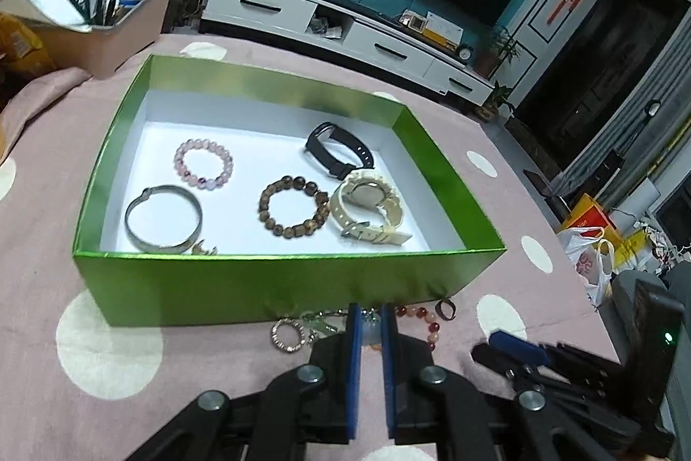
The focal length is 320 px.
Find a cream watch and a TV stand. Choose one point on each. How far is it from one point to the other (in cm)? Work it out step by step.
Cream watch: at (362, 188), depth ≈ 27.9 cm
TV stand: at (240, 0), depth ≈ 126.4 cm
Offset across the image ≈ 135.8 cm
Depth offset = 126.4 - 27.9 = 98.5 cm
Total distance = √(offset across the image² + depth offset²) = √(135.8² + 98.5²) = 167.8 cm
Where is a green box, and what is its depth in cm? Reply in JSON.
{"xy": [136, 289], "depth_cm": 11.6}
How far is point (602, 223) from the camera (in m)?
1.276
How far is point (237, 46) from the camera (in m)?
0.416
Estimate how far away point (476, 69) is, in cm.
218.9
